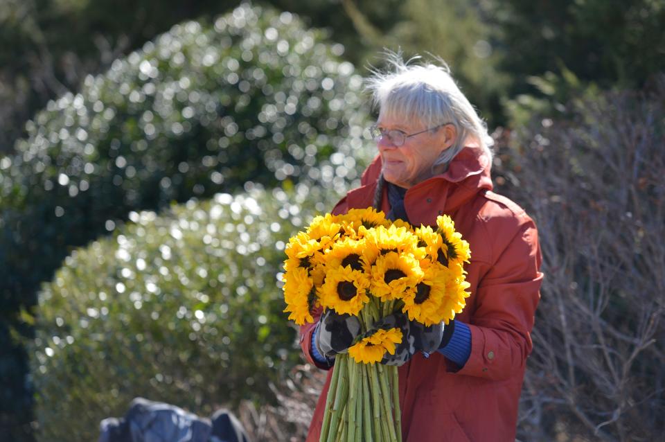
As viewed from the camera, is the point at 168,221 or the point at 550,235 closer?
the point at 550,235

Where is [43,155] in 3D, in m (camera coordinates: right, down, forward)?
(-2.02, -0.46, 11.56)

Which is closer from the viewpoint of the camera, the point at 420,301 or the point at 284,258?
the point at 420,301

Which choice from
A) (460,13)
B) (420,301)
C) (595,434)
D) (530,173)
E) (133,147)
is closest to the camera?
(420,301)

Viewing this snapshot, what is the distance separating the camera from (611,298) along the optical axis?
751 centimetres

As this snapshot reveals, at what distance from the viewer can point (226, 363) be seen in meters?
8.20

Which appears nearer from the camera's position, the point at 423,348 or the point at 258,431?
the point at 423,348

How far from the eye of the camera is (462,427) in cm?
431

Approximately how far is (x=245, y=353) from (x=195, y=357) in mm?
251

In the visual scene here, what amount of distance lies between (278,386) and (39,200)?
3.70m

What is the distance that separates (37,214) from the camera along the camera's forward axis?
36.9 feet

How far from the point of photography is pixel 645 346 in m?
5.96

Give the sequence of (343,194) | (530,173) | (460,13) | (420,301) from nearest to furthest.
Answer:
(420,301) < (530,173) < (343,194) < (460,13)

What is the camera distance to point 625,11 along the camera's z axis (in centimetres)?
940

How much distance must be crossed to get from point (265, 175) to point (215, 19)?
8683mm

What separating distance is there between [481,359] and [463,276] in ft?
0.83

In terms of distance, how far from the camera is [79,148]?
11617 millimetres

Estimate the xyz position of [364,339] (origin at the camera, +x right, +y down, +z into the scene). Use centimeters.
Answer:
(8, 29, 400)

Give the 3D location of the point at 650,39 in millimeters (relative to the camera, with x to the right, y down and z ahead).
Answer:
(1709, -976, 8891)

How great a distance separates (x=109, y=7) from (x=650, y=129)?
1419cm

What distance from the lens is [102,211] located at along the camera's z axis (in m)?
11.8

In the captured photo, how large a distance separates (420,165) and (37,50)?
1706 centimetres

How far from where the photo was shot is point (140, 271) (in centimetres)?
876
